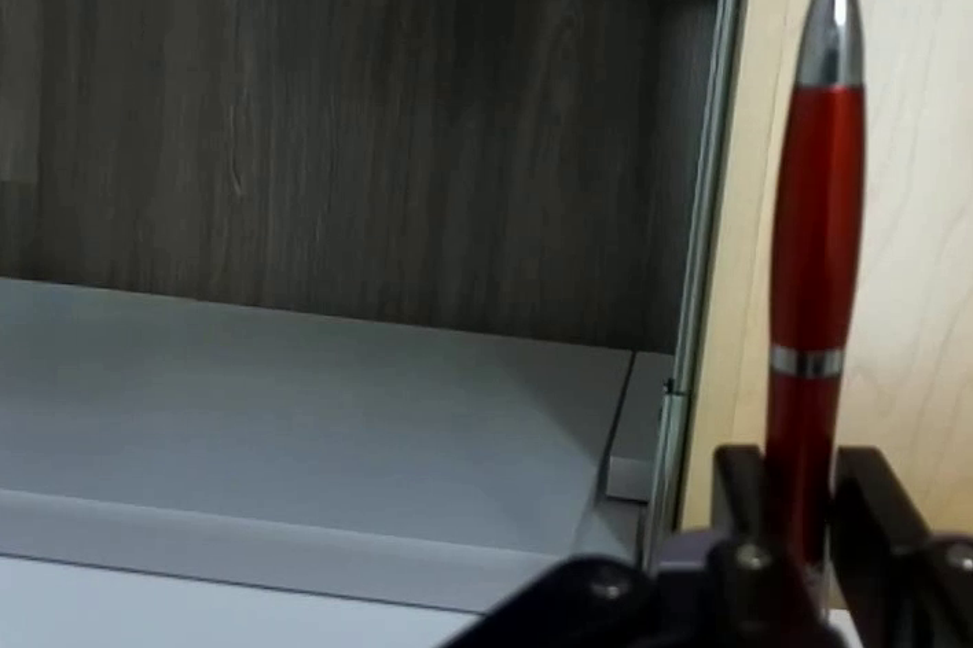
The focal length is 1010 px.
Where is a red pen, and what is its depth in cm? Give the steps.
Location: (815, 254)
Edge pixels: (771, 276), (853, 284)
Size in the image = sqrt((853 - 771)^2 + (284 - 276)^2) = 82 px
True size: about 1.2 cm
Depth = focal length * true size / size in the image = 1010 * 1.2 / 82 = 14.8 cm
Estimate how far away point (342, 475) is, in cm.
37.8
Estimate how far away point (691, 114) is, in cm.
107.7
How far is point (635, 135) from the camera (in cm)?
108.2
